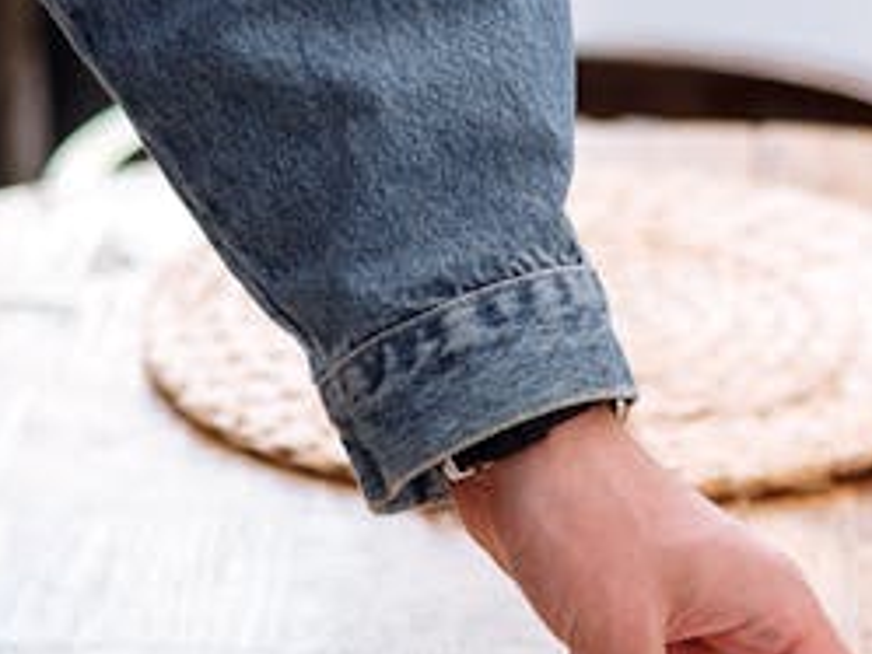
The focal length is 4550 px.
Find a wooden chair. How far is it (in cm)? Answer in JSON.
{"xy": [772, 96], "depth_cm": 257.2}
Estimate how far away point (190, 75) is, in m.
1.513
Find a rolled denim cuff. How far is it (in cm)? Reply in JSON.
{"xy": [471, 375], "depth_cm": 148.5}
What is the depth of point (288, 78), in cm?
150.6
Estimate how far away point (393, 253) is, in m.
1.503
